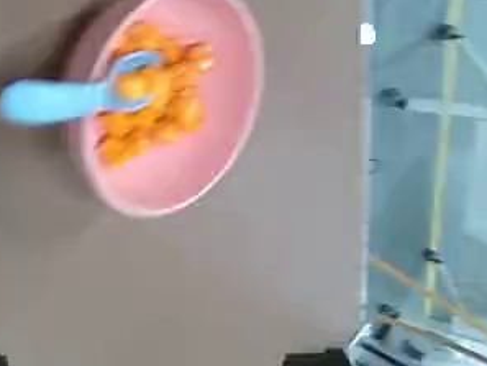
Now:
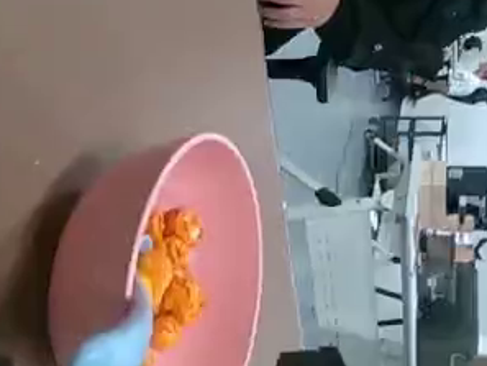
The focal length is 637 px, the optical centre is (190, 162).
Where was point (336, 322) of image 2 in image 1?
[482, 232]
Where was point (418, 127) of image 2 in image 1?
out of view
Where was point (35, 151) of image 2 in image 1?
out of view
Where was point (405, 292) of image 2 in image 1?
out of view
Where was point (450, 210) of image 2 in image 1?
out of view
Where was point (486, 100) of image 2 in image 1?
out of view
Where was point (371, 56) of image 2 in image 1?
out of view
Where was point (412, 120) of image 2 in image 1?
out of view
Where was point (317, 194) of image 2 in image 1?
out of view
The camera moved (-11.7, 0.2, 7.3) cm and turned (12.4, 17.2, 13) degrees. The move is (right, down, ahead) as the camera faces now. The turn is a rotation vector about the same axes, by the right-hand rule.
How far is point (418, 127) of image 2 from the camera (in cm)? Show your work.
Same point in image 1: out of view, so can't triangulate
Estimated depth ≈ 588.8 cm
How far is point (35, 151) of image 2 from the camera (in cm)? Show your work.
Same point in image 1: out of view, so can't triangulate
Estimated depth ≈ 25.2 cm
